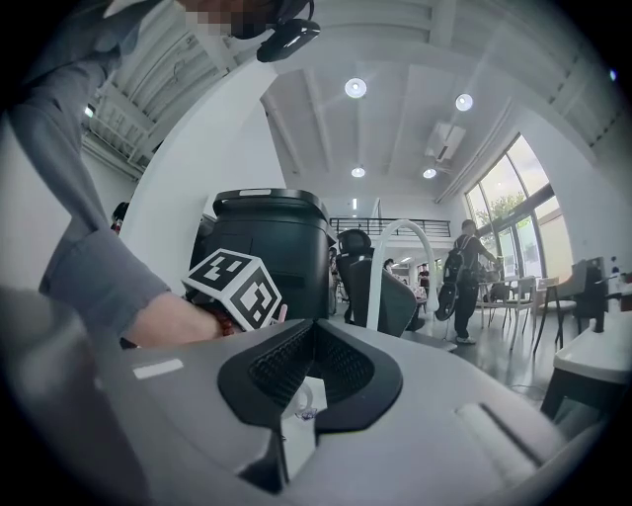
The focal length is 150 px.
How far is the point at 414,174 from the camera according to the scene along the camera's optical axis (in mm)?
5475

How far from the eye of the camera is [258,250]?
51.9 cm

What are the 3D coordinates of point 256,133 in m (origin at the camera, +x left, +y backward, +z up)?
(1.064, -2.121, 2.006)

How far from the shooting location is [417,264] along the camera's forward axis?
5929 millimetres

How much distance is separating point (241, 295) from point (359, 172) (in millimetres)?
6091

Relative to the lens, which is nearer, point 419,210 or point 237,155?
point 237,155

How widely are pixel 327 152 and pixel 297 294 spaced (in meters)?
6.597

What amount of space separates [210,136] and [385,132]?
5.926 m

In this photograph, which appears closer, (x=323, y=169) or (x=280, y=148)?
(x=280, y=148)

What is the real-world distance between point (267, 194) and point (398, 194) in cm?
688.5

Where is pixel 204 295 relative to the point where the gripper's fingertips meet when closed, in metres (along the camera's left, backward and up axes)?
(0.103, -0.016, 0.007)

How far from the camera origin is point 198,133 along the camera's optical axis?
0.414 metres

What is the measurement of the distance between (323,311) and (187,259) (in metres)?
0.546

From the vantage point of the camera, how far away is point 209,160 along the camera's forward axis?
1.642ft

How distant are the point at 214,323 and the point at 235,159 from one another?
7.703ft

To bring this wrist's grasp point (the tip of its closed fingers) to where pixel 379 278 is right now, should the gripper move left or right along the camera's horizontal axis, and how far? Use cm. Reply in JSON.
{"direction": "right", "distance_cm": 9.7}

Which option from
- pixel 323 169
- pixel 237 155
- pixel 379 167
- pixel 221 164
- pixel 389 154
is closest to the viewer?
pixel 221 164

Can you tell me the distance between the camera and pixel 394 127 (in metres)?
3.930

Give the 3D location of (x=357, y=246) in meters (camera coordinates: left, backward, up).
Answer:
(-0.285, -1.014, 0.014)

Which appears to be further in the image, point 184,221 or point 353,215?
point 353,215

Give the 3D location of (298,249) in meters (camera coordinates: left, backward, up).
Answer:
(0.066, -0.533, -0.004)

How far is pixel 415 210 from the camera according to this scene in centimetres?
553.5

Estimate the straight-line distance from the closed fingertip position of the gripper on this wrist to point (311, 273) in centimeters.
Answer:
41.8

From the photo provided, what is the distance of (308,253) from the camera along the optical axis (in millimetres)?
538

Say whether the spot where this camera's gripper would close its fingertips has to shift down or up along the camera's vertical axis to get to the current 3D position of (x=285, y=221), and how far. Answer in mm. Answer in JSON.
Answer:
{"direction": "up", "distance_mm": 154}

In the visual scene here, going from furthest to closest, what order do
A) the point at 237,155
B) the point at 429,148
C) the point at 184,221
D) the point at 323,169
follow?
1. the point at 323,169
2. the point at 429,148
3. the point at 237,155
4. the point at 184,221

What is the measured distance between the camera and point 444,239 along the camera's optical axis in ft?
15.973
